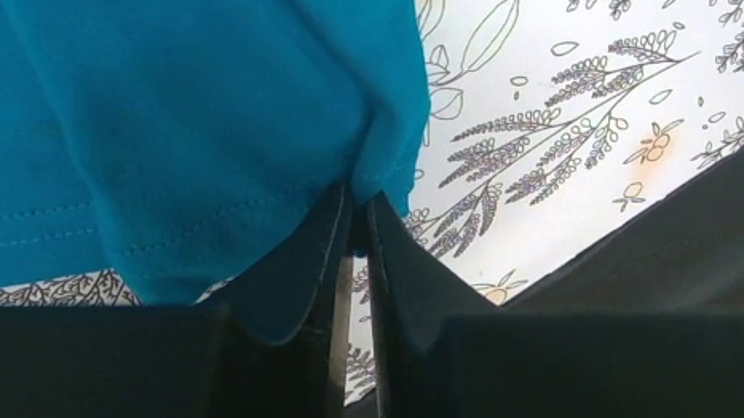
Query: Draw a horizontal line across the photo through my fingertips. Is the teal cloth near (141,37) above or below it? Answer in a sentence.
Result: In the photo, the teal cloth near (141,37) is above the fingertips.
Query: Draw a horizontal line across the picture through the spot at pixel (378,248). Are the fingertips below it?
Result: No.
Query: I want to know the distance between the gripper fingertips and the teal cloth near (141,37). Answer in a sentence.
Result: The distance from the fingertips to the teal cloth near (141,37) is 62mm.
